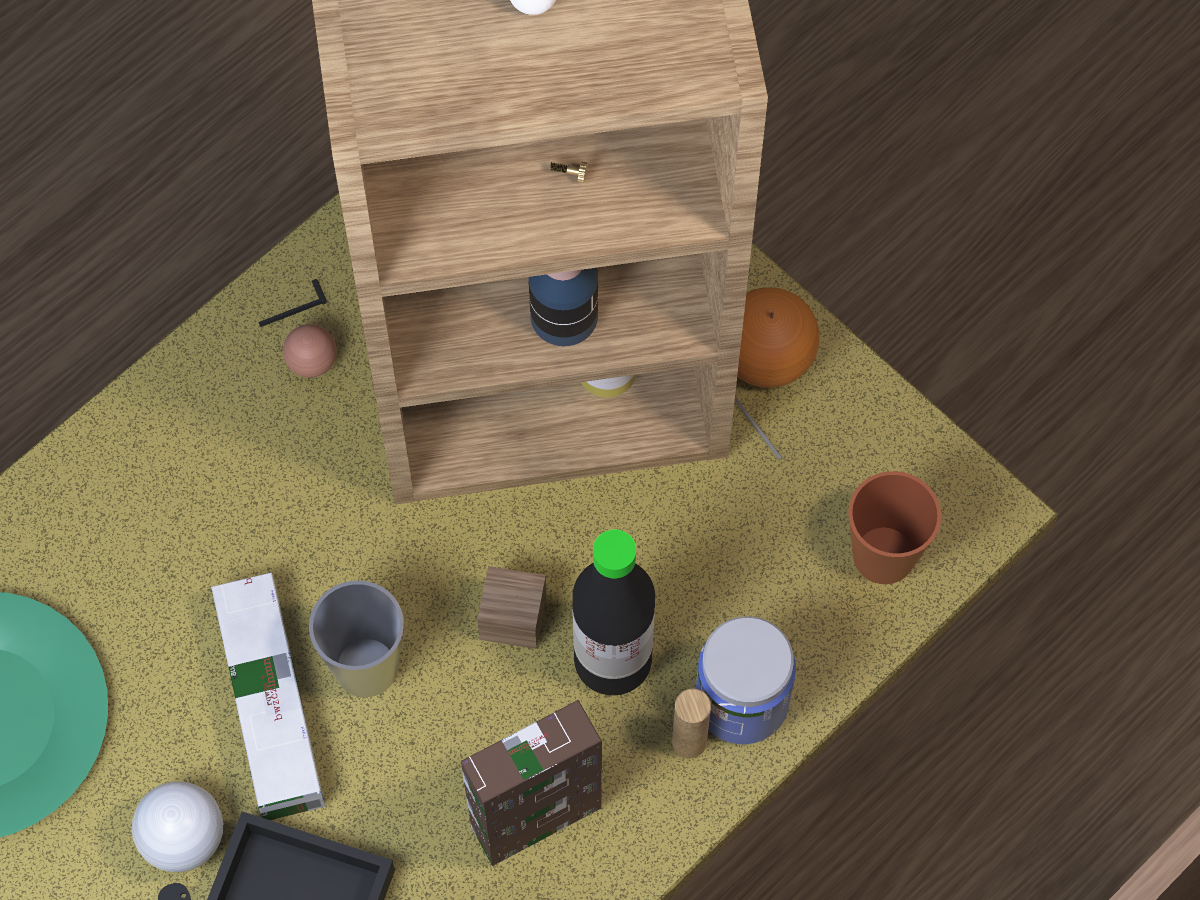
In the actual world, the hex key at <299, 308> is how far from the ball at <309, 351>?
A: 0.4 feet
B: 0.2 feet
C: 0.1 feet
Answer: B: 0.2 feet
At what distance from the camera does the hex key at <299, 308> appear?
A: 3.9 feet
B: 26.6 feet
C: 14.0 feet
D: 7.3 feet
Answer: D: 7.3 feet
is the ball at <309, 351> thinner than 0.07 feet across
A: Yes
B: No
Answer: B: No
